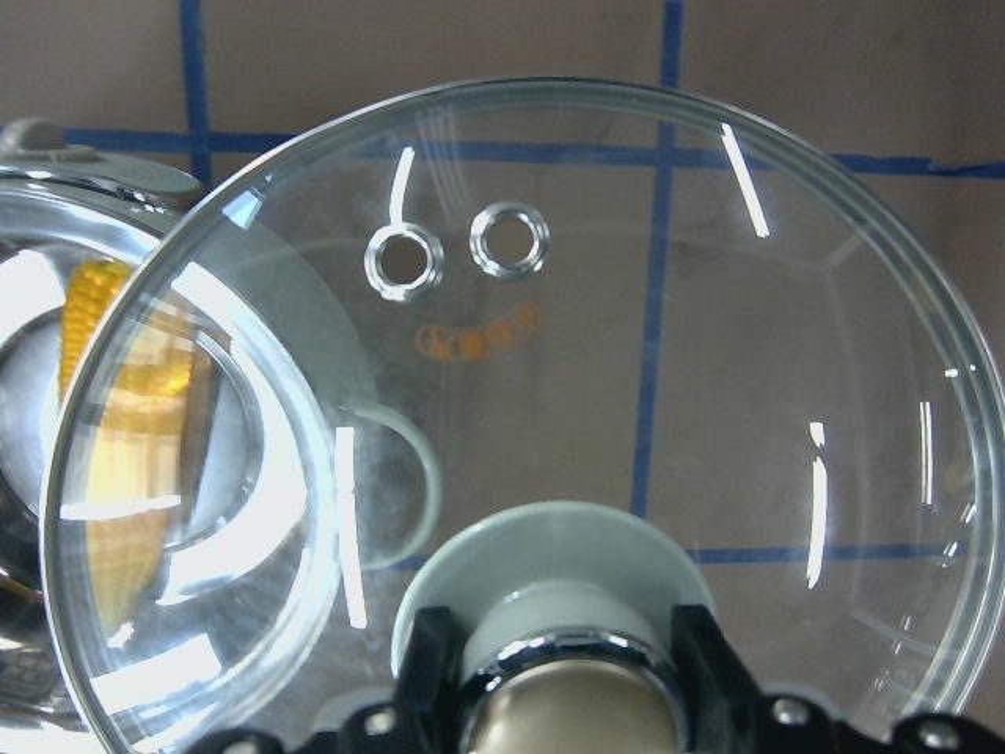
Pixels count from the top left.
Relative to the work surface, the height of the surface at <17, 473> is 4.1 cm.
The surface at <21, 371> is 4.7 cm above the work surface.
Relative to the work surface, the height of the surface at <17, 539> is 4.8 cm.
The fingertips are 27.0 cm off the work surface.
